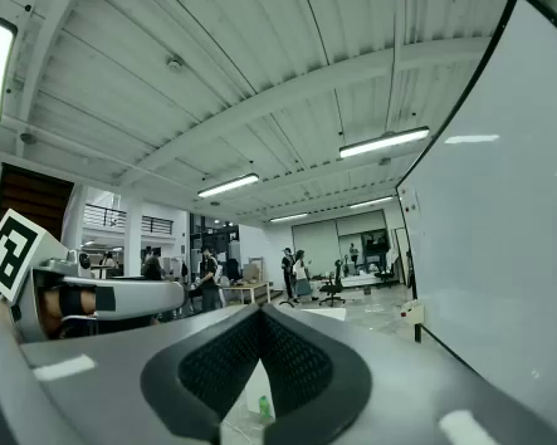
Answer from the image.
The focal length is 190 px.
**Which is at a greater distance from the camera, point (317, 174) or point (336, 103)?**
point (317, 174)

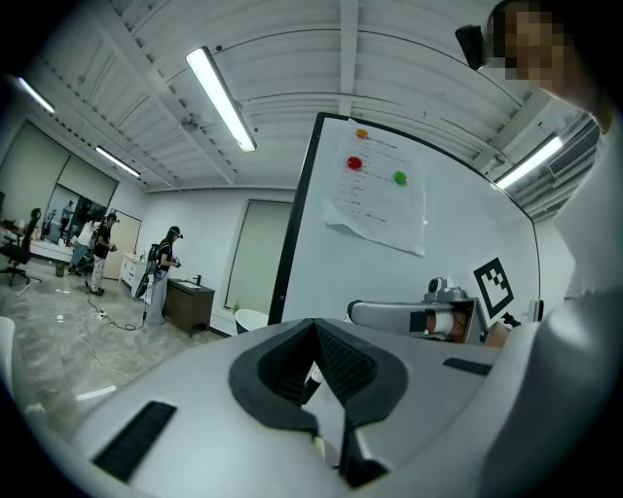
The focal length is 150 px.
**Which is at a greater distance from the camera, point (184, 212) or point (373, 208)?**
point (184, 212)

